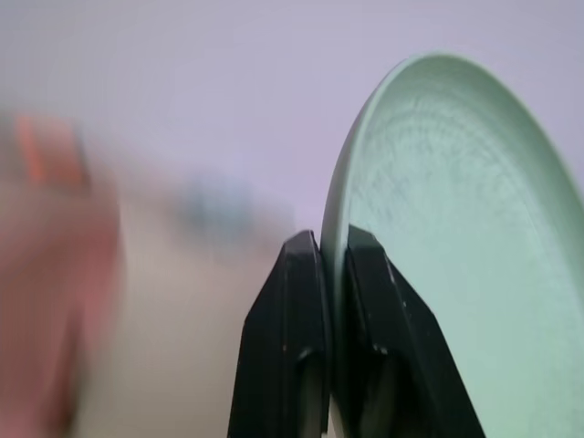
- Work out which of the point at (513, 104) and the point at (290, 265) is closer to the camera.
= point at (290, 265)
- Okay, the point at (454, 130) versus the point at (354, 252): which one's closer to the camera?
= point at (354, 252)
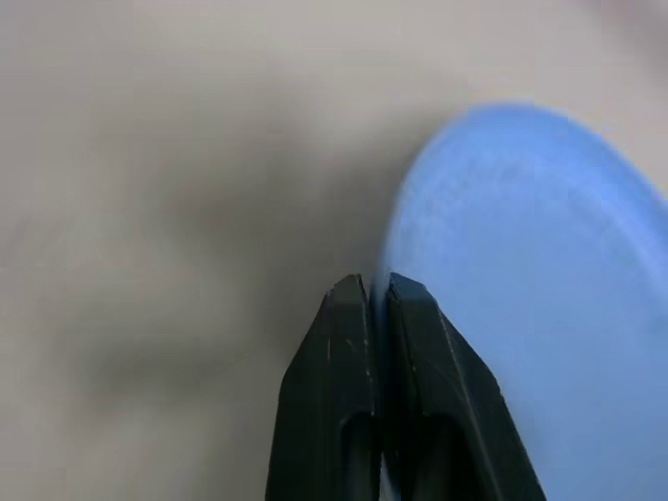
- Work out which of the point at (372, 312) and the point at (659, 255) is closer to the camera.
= point at (372, 312)
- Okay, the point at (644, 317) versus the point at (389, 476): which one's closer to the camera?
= point at (389, 476)
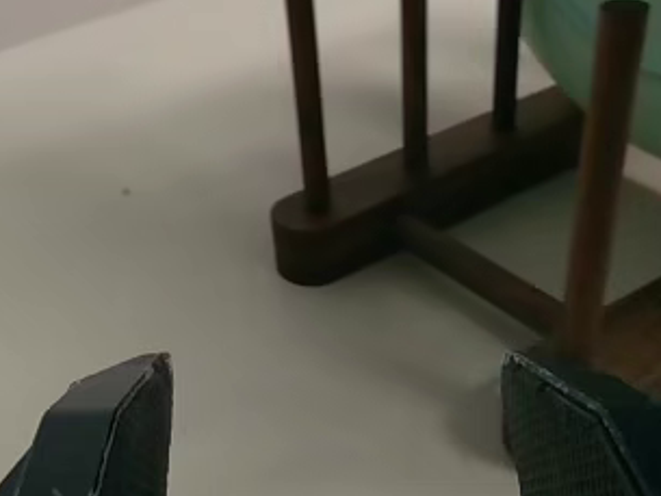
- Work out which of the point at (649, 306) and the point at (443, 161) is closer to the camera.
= point at (649, 306)
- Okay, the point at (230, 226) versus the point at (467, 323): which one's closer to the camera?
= point at (467, 323)
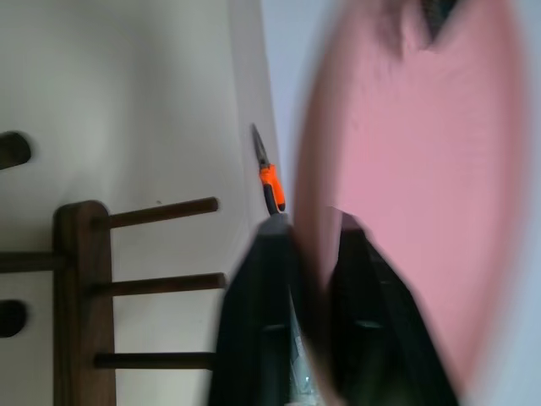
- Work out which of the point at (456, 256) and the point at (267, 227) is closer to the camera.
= point at (267, 227)
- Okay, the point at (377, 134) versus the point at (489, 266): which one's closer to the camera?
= point at (377, 134)
